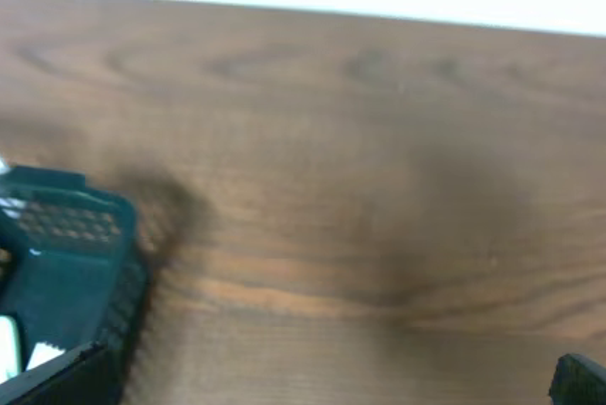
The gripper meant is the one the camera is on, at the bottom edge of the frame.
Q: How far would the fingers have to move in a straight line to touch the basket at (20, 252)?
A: Roughly 13.6 inches.
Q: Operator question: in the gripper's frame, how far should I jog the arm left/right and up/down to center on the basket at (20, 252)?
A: Left: 9.3 inches, then down: 3.8 inches.
